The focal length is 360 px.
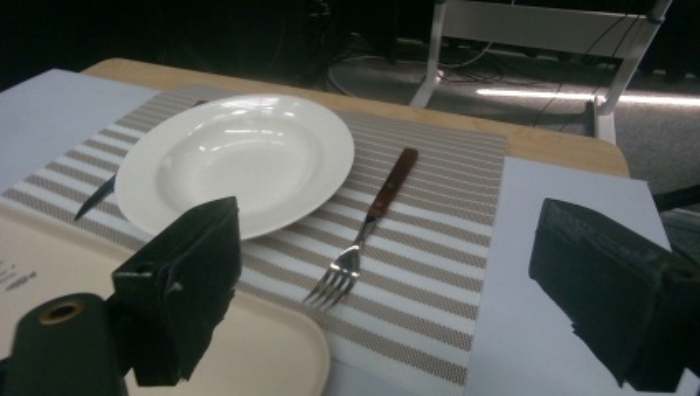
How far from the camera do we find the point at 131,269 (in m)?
0.061

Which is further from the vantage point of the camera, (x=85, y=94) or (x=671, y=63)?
(x=671, y=63)

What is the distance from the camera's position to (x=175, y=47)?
1.449 m

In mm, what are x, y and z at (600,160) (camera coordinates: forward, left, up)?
(394, -277, 41)

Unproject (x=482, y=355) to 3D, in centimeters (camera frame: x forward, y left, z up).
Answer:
(22.9, -8.5, -10.1)

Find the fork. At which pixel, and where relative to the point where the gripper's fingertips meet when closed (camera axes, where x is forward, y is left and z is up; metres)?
(365,231), offset (0.191, -0.005, -0.022)

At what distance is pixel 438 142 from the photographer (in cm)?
39.3

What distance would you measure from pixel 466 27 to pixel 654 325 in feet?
5.644

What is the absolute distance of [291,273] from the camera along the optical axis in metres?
0.277

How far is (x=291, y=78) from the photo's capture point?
1673 mm

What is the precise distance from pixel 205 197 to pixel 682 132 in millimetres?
1856

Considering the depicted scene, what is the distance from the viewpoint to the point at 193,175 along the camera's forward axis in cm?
35.0

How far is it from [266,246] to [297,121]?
0.147 meters

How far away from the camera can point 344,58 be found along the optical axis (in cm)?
200.9

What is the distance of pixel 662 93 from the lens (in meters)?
1.634

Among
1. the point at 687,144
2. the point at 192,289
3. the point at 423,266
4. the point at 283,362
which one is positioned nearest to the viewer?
the point at 192,289

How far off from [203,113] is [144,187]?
0.376 ft

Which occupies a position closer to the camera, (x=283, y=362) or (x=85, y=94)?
(x=283, y=362)
